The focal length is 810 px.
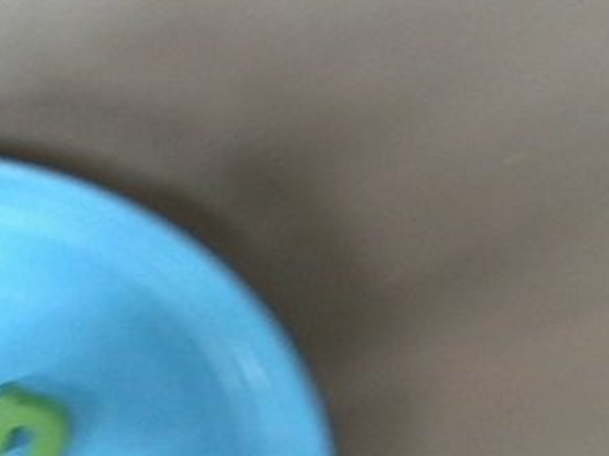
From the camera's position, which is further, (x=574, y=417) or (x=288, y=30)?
(x=574, y=417)

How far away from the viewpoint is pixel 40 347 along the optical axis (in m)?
0.201

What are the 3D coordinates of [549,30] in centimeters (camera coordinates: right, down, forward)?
(6.0, -4.8, 20.8)

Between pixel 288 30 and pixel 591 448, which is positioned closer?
pixel 288 30

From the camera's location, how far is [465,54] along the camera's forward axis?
20.6 centimetres

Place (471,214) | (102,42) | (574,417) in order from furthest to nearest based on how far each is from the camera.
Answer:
1. (574,417)
2. (471,214)
3. (102,42)

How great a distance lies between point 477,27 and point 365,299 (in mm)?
74

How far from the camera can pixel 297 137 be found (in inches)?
8.06

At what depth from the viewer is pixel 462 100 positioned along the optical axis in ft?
0.687

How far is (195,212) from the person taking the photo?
0.674 ft

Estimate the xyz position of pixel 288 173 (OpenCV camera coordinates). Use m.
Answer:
(-0.004, -0.014, 0.207)

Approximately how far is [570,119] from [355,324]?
0.252 feet

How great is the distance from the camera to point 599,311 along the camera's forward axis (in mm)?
233

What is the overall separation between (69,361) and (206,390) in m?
0.037

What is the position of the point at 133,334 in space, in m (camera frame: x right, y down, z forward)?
(-0.044, 0.028, 0.203)

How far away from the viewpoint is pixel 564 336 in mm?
234

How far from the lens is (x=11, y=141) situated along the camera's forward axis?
0.193 meters

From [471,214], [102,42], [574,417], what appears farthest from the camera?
[574,417]

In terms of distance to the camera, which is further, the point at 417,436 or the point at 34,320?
the point at 417,436

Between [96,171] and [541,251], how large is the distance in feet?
0.397

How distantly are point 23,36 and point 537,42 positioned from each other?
125 millimetres

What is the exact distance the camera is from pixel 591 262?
22.9 cm
